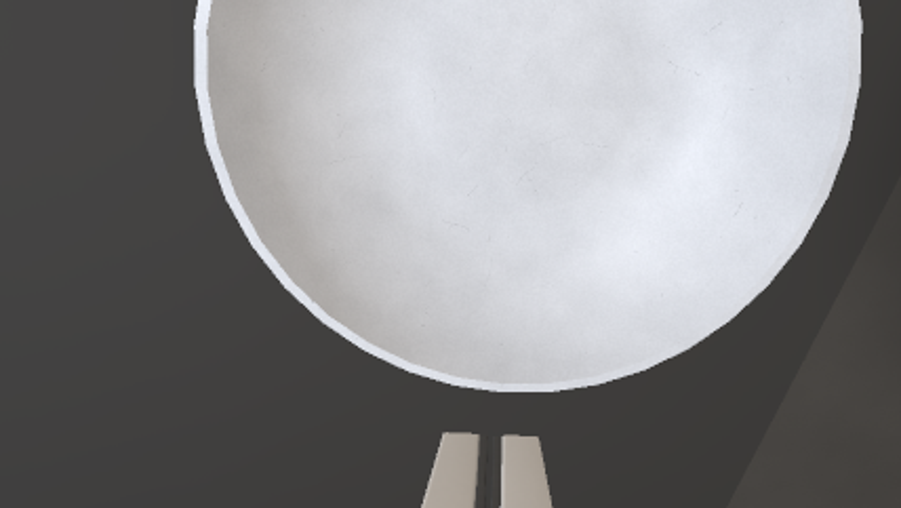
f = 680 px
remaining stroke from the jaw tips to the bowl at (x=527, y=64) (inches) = 4.5
